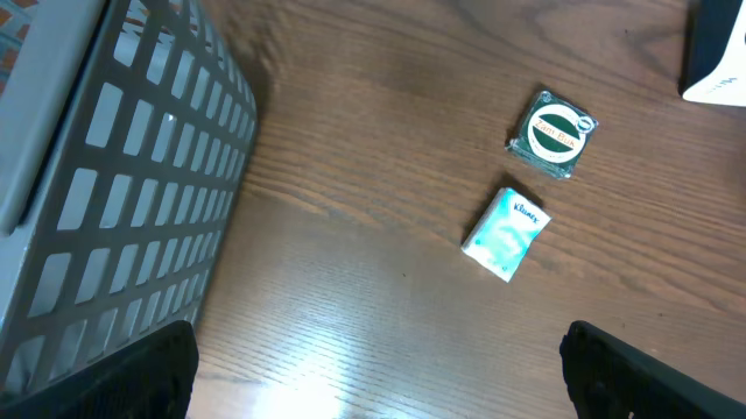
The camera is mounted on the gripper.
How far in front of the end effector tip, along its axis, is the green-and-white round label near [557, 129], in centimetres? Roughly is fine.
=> 28 cm
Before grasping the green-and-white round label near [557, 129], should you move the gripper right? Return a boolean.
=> true
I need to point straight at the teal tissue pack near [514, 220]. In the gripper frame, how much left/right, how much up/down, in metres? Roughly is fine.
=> 0.13 m right and 0.09 m down
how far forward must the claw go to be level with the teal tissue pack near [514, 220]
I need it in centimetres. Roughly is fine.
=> 24 cm
